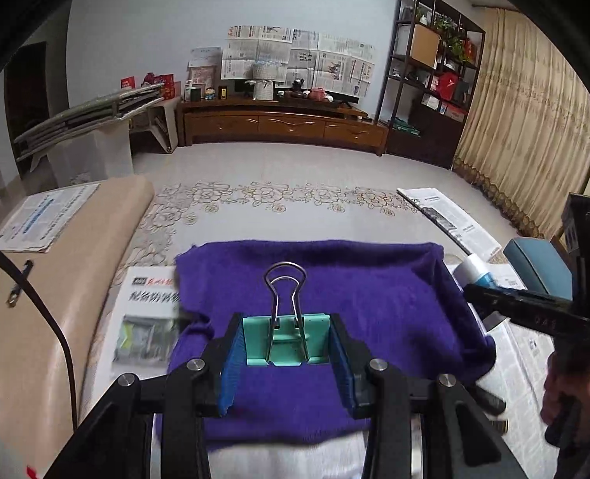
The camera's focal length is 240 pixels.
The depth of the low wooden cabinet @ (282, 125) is 1.826 m.
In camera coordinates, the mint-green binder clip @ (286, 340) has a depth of 0.105 m.
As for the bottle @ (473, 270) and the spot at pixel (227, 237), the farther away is the spot at pixel (227, 237).
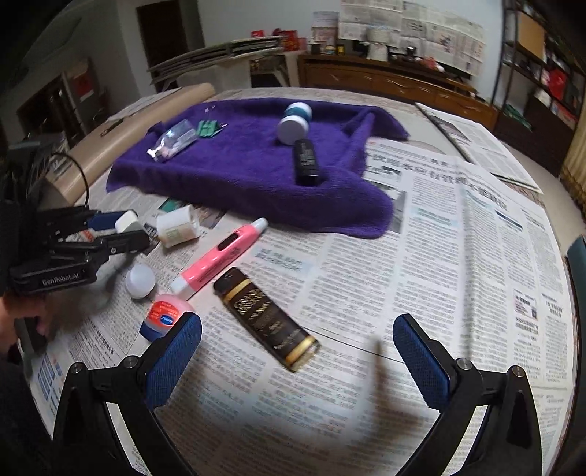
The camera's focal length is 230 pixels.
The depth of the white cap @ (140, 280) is 0.135 m.
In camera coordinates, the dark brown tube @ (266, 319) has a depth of 0.128 m.
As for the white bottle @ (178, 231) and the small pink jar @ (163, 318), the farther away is the white bottle.
